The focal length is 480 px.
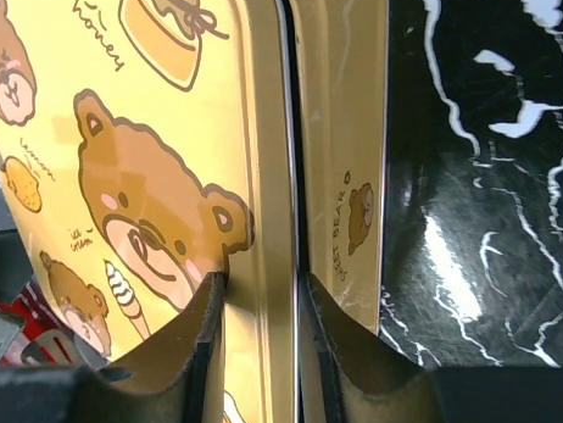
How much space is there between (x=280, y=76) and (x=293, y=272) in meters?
0.06

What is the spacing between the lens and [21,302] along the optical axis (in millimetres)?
459

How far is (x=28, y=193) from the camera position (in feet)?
0.71

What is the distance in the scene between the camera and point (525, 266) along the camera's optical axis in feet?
0.56

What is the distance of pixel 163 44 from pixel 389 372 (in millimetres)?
96

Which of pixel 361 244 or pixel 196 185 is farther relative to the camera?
pixel 361 244

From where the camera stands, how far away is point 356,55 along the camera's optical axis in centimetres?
13.6

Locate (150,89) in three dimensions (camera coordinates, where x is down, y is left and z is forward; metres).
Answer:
(-0.034, 0.037, 0.133)

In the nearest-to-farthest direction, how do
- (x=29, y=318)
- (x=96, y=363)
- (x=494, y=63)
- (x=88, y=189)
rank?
1. (x=494, y=63)
2. (x=88, y=189)
3. (x=96, y=363)
4. (x=29, y=318)

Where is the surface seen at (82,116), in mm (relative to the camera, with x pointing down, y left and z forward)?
(-32, 68, 160)

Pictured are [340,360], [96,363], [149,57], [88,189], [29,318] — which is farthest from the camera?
[29,318]

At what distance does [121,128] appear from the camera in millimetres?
149

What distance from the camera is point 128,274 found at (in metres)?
0.18

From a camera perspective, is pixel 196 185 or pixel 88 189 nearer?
pixel 196 185

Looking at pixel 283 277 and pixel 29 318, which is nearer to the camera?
pixel 283 277

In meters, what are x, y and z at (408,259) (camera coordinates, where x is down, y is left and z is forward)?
(0.020, -0.052, 0.198)

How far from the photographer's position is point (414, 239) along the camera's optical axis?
0.631ft

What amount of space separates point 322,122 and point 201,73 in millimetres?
35

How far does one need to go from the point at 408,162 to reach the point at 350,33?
2.49 inches

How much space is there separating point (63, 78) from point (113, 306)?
99 millimetres

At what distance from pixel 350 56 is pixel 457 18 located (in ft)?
0.14

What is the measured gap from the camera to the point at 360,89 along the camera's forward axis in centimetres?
14.1

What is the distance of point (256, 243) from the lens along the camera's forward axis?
131 mm
